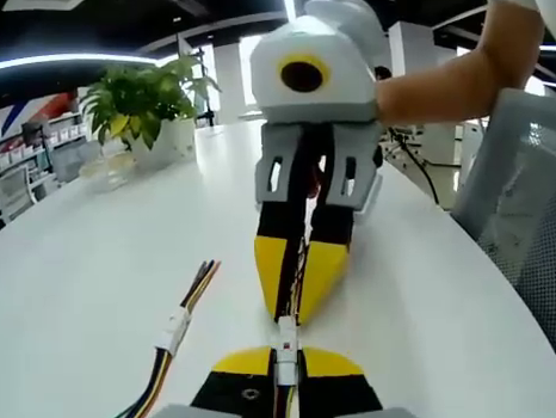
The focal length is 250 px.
closer: the point at <437, 100> or the point at <143, 73> - The point at <437, 100>
the point at <488, 190> camera range - 8 inches
front-most of the point at <247, 190>, the point at <408, 222> - The point at <408, 222>
